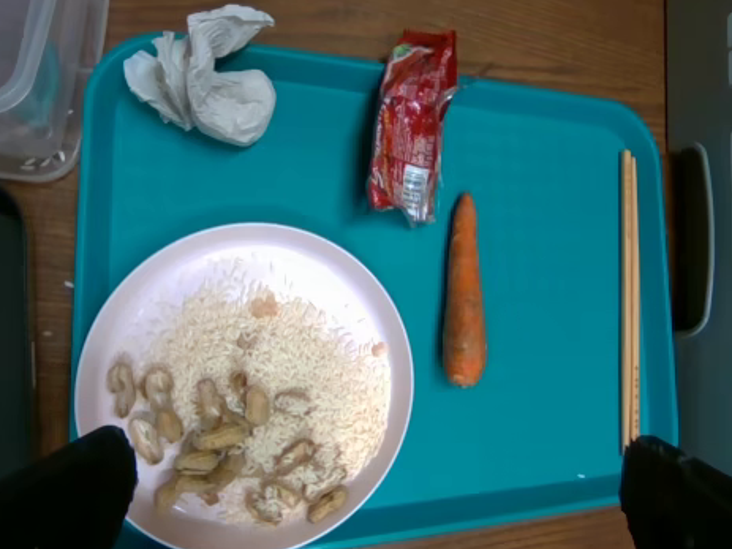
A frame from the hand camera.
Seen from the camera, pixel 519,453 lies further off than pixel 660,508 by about 27.8 cm.
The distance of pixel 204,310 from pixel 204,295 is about 0.9 cm.
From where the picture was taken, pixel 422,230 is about 35.3 cm away.
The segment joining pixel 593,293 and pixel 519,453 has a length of 13.5 cm.
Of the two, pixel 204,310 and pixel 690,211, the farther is pixel 690,211.
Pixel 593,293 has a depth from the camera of 39.3 cm.
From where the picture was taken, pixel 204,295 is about 30.0 cm away.
